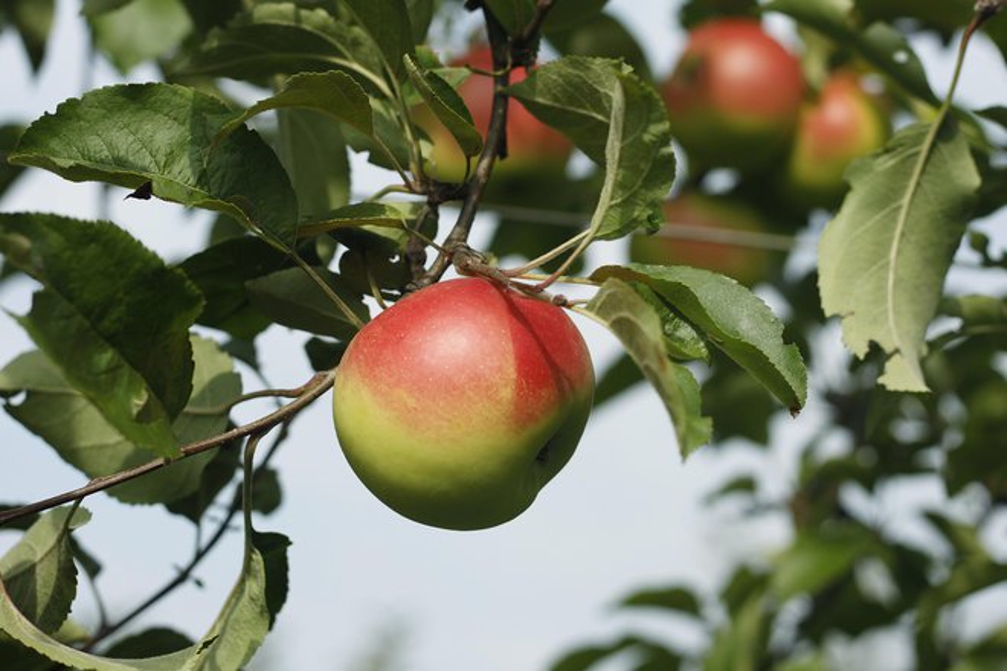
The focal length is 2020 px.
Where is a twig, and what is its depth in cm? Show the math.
Location: (487, 151)
Opposite edges: (432, 282), (502, 26)
Span in pixels = √((502 − 432)² + (282 − 26)²) = 265 px
Physical span ≈ 8.2 cm
Depth = focal length × physical span / span in pixels = 2020 × 8.2 / 265 = 62.5 cm
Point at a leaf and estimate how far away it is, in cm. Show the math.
Location: (167, 154)
Opposite edges: (35, 121), (292, 191)
Span in pixels = √((292 − 35)² + (191 − 121)²) = 266 px
Physical span ≈ 7.4 cm
Depth = focal length × physical span / span in pixels = 2020 × 7.4 / 266 = 56.2 cm
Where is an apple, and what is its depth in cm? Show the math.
Location: (461, 403)
Opposite edges: (351, 467), (580, 336)
Span in pixels = √((580 − 351)² + (467 − 336)²) = 264 px
Physical span ≈ 7.1 cm
Depth = focal length × physical span / span in pixels = 2020 × 7.1 / 264 = 54.3 cm
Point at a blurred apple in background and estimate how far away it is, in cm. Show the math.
Location: (519, 128)
Opposite edges: (458, 93), (562, 168)
Span in pixels = √((562 − 458)² + (168 − 93)²) = 128 px
Physical span ≈ 5.9 cm
Depth = focal length × physical span / span in pixels = 2020 × 5.9 / 128 = 93.1 cm
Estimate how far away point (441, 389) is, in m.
0.540
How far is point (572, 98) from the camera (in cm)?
59.3
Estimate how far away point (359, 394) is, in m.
0.549
